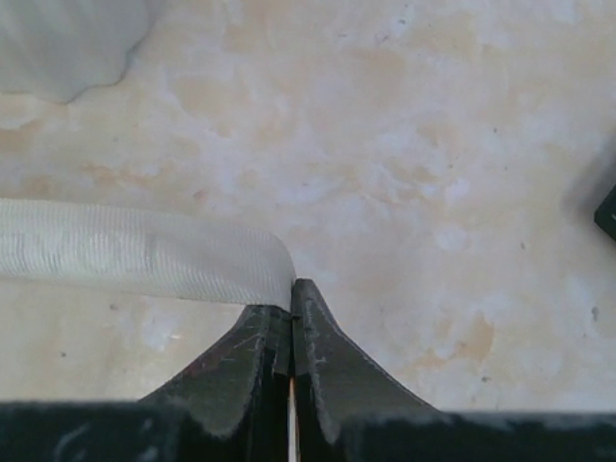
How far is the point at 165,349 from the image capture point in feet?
0.769

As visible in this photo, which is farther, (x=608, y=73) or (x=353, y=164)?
(x=608, y=73)

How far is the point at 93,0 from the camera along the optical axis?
0.610 ft

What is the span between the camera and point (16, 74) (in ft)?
0.708

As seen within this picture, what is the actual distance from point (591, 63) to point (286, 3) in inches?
5.91

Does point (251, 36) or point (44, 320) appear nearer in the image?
point (44, 320)

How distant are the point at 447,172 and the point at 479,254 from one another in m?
0.039

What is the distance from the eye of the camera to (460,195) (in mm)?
260

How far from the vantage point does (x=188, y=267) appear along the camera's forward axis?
0.138m

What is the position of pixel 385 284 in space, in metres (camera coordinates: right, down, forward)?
(0.033, 0.023, 0.250)

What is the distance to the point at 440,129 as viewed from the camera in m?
0.263

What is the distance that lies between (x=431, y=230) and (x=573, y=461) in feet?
0.748

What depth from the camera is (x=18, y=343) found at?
0.227m

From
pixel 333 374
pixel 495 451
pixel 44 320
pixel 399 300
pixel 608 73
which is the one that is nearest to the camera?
pixel 495 451

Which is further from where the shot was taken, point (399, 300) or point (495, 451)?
point (399, 300)

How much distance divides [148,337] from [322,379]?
165 millimetres

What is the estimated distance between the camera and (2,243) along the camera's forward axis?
5.37 inches

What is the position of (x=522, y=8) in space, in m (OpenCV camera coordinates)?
(0.104, -0.108, 0.277)

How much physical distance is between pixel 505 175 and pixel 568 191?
31mm

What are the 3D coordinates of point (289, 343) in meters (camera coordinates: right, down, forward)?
(-0.003, 0.019, 0.102)

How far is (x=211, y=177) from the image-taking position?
0.807ft

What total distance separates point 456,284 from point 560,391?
0.065 metres

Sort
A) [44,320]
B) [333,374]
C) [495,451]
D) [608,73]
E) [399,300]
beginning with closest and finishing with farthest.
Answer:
[495,451]
[333,374]
[44,320]
[399,300]
[608,73]
